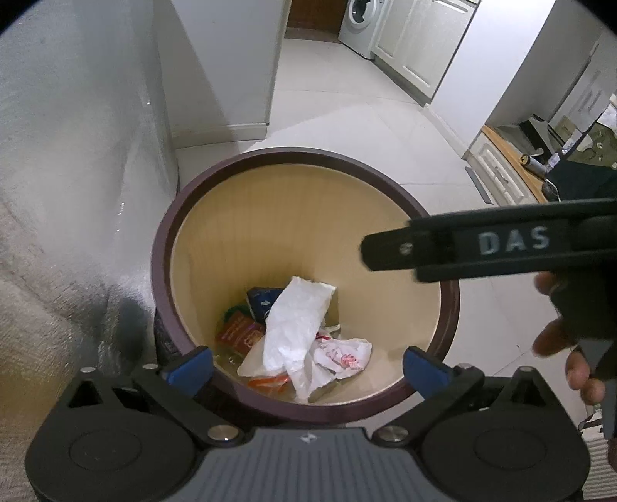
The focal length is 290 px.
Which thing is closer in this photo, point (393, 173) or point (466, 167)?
point (393, 173)

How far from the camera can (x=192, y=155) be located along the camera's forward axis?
92.3cm

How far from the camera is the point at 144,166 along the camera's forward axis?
0.473 metres

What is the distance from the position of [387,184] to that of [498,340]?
85.3 centimetres

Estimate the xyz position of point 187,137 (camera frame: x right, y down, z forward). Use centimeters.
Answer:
(-44.3, -53.2, 90.1)

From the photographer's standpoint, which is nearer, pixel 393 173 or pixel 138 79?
pixel 138 79

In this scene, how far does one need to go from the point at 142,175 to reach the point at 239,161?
1.164 ft

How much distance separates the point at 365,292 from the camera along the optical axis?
357 mm

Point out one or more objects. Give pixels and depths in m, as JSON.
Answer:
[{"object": "bin", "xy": [162, 270], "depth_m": 0.175}, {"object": "white tissue", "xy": [295, 321], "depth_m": 0.358}]

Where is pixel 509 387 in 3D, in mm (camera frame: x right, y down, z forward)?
(63, 33, 70)

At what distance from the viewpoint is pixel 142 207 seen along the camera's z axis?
45.7cm

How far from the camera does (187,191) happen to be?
0.211m

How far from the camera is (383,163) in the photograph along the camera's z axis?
110.8 centimetres

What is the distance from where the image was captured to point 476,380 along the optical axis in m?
0.079

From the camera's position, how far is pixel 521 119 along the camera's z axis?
3.447ft

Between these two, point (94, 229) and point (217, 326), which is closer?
point (94, 229)

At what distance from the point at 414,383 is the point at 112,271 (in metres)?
0.345

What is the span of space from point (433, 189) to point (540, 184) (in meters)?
0.565
